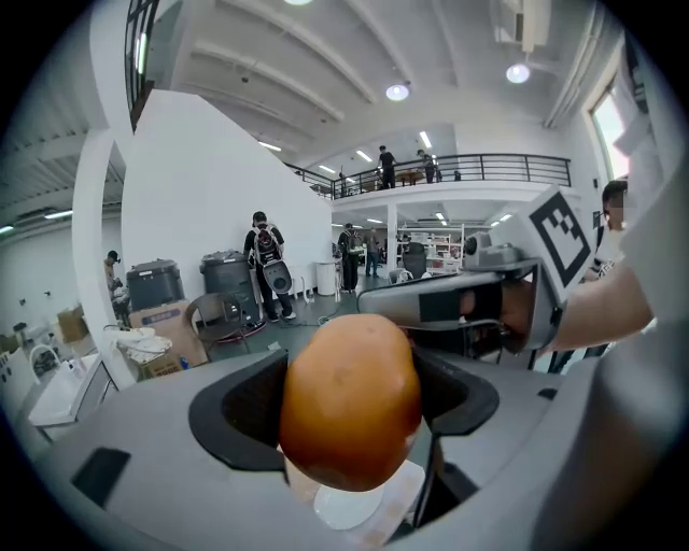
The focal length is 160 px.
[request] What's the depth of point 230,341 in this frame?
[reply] 1.59 m
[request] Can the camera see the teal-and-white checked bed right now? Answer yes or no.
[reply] no
